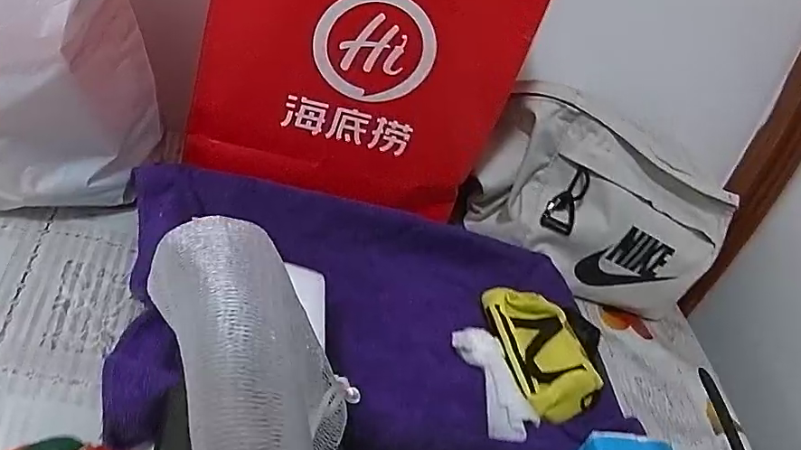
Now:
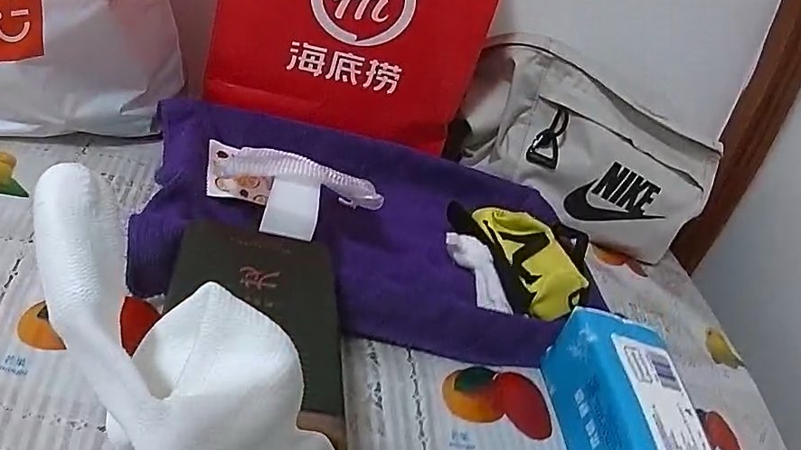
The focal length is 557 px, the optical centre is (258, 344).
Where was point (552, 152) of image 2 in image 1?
[568, 216]
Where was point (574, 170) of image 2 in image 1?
[589, 235]
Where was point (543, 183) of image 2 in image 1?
[556, 249]
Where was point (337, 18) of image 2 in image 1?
[343, 69]
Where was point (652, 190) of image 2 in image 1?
[666, 252]
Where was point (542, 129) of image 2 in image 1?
[559, 191]
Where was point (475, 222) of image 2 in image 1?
[485, 308]
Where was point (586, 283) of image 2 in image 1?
[600, 382]
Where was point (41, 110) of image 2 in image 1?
out of view
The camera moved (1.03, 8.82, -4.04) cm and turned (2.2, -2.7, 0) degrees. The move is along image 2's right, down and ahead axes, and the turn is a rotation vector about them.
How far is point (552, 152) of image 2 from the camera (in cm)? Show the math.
In image 1: (568, 216)
Lens distortion: too large to triangulate
Depth ≈ 45.6 cm
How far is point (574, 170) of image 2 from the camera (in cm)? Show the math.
In image 1: (589, 235)
Lens distortion: too large to triangulate
Depth ≈ 46.1 cm
